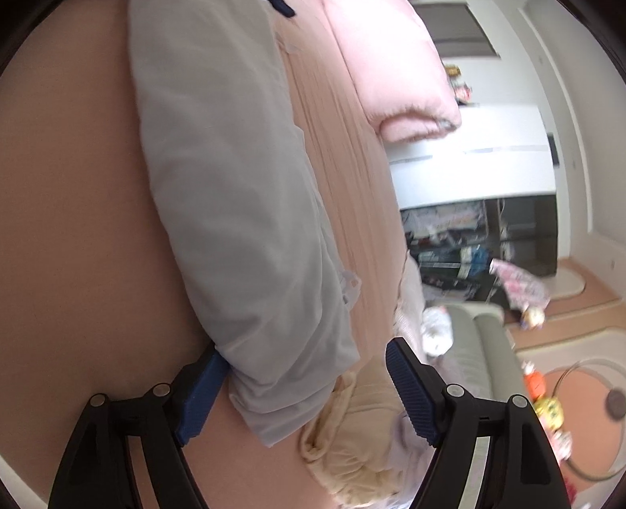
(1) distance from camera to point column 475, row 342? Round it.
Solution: 39 in.
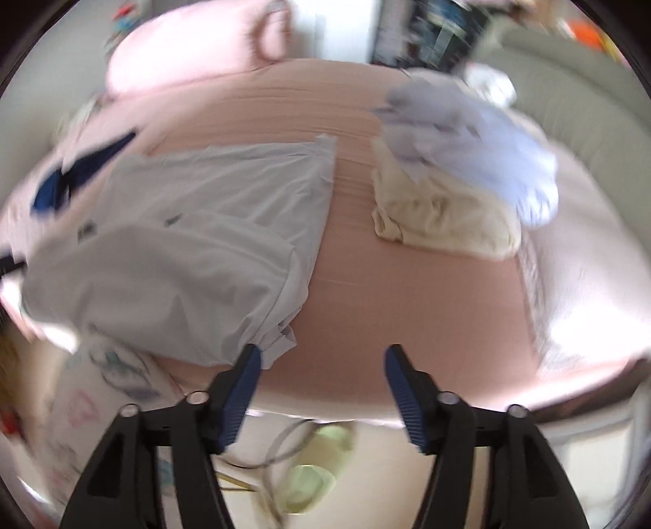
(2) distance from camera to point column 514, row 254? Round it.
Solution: 10 in.
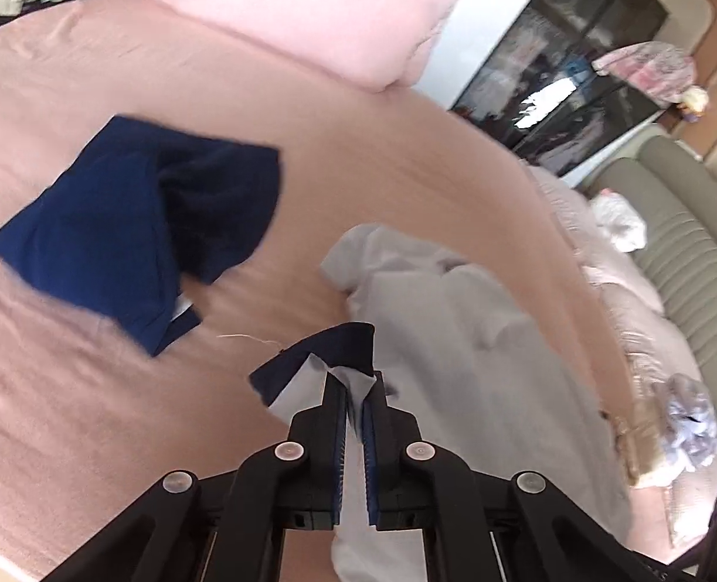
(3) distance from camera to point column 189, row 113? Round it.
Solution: 15 in.
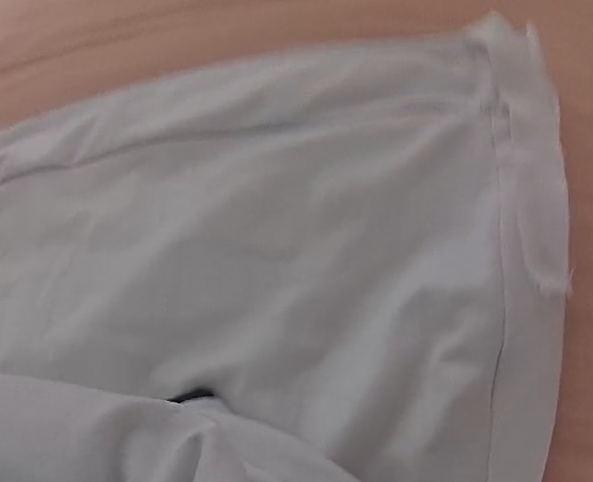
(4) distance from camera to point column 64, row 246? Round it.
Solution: 8 in.
